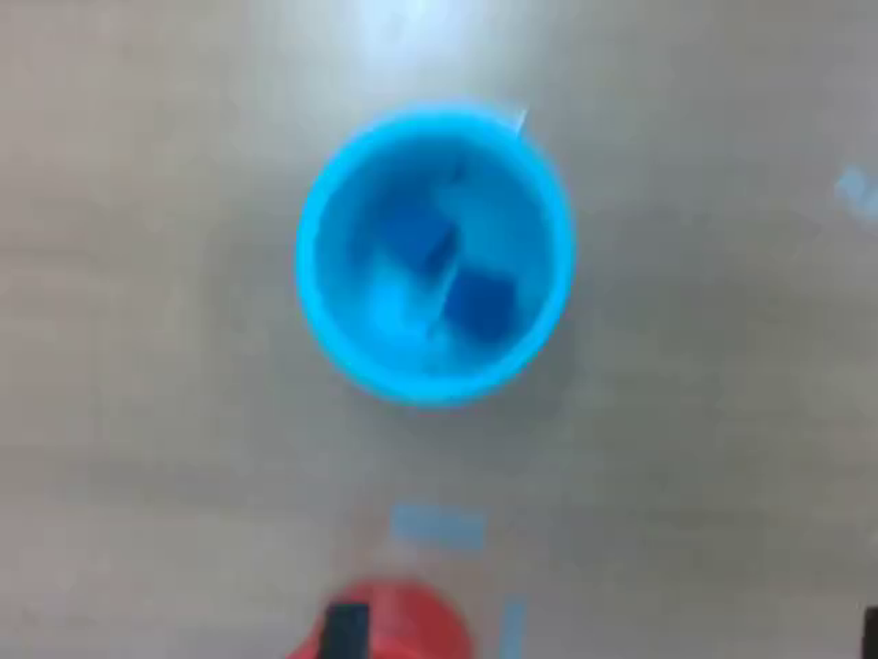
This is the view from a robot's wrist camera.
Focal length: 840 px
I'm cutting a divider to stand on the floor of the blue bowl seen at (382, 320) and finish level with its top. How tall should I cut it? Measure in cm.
~7 cm
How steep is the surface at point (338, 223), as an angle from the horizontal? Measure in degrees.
~82 degrees
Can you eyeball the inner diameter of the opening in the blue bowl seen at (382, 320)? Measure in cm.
~9 cm
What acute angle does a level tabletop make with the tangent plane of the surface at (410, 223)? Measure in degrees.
~15 degrees
